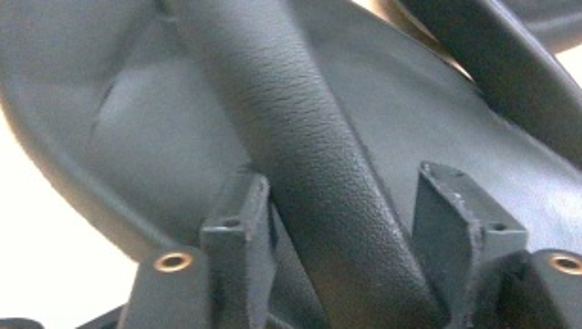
Prompt: If you stretched a string from pixel (297,191) straight to pixel (63,112), how long would it be?
Response: 88mm

Prompt: Give me the range from the camera to pixel (63,112).
Response: 131mm

Prompt: Tell me how far into the scene pixel (401,57) sits, measured from the camera.
Response: 167mm

Prompt: From the viewpoint of this shot, is pixel (191,104) under 86mm away? Reply YES or NO.
Response: NO

